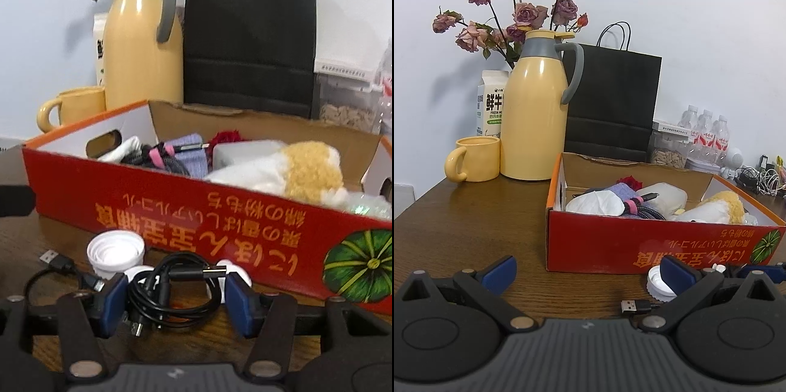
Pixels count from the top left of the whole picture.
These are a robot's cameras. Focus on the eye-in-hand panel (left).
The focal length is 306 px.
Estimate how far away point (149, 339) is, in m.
0.16
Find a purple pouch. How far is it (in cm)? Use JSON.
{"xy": [193, 153], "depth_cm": 29.8}
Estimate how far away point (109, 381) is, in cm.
5.2
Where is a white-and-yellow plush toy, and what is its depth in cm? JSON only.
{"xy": [299, 170], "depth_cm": 19.0}
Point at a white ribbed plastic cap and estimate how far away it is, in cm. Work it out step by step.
Location: (116, 251)
Opposite edges: (89, 263), (142, 239)
Size in the image = √((142 − 89)² + (263 − 239)²) = 58 px
Real size ≈ 4.2 cm
Depth = focal length × real size / size in the image = 306 × 4.2 / 58 = 22.2 cm
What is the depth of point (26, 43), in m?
0.85
